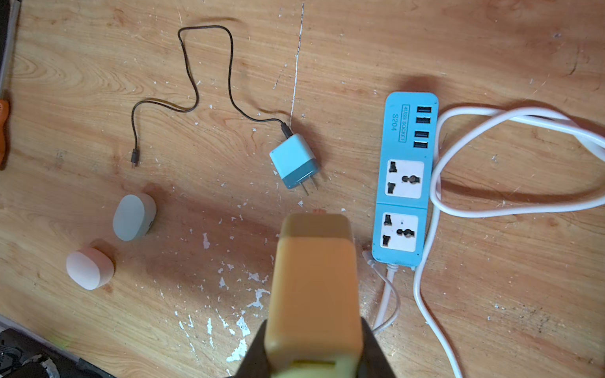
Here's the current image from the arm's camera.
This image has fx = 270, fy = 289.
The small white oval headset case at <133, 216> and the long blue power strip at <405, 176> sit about 13.2in from each other.
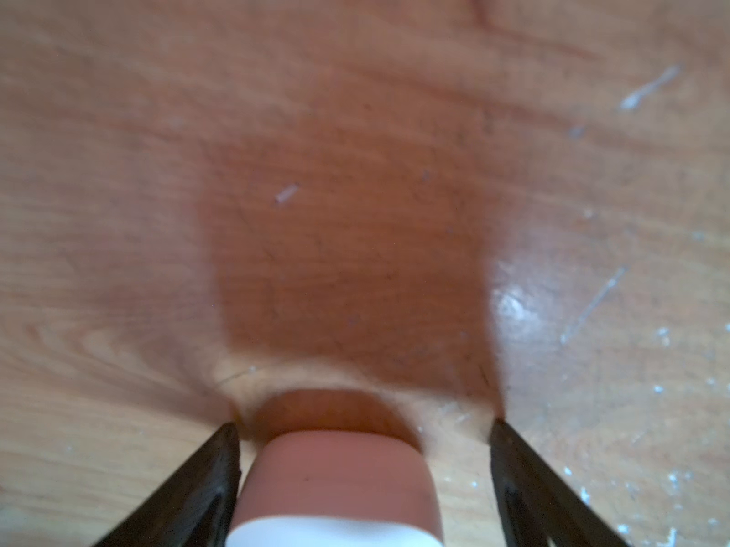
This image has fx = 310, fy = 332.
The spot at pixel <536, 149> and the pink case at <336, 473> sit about 3.3in from each other.
